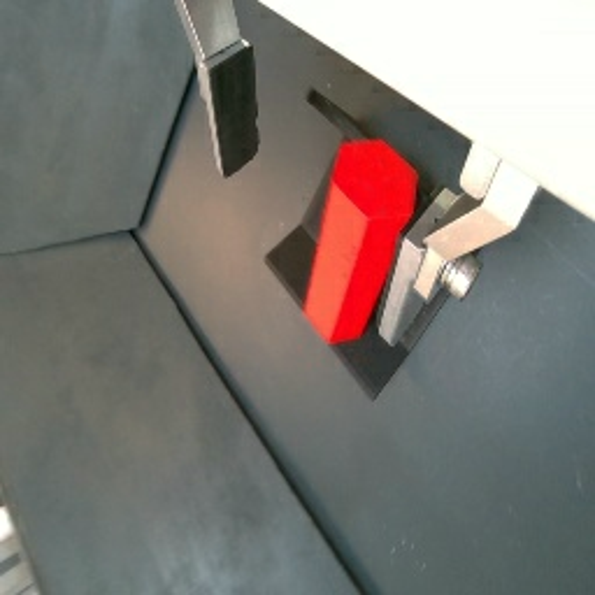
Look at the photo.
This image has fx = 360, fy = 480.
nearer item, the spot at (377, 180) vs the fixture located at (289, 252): The spot at (377, 180)
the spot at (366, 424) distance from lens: 0.30 m
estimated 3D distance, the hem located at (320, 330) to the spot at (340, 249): Not in view
